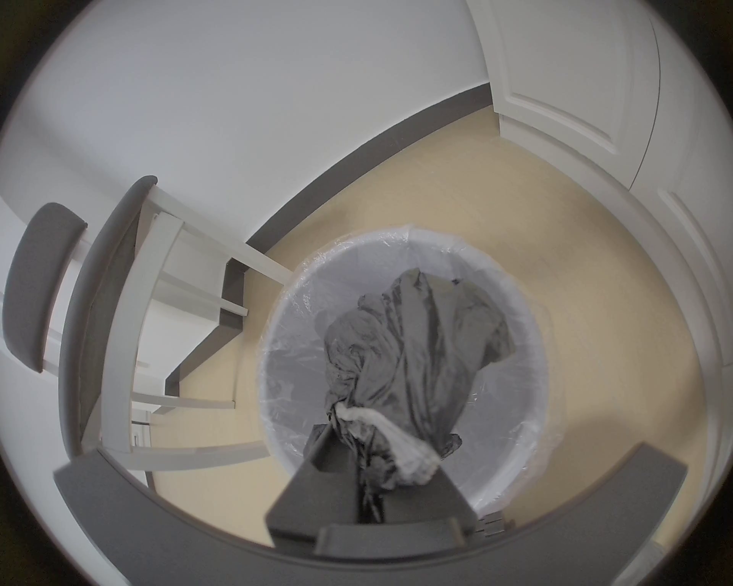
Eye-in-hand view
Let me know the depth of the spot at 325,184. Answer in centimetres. 62.4
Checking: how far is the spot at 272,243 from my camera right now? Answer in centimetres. 73.3
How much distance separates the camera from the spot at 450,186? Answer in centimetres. 44.1
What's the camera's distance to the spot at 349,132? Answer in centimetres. 50.4
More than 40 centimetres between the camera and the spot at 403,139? yes
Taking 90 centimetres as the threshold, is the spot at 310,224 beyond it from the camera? no
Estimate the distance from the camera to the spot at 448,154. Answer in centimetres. 48.7
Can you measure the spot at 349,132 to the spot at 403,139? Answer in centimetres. 19.0
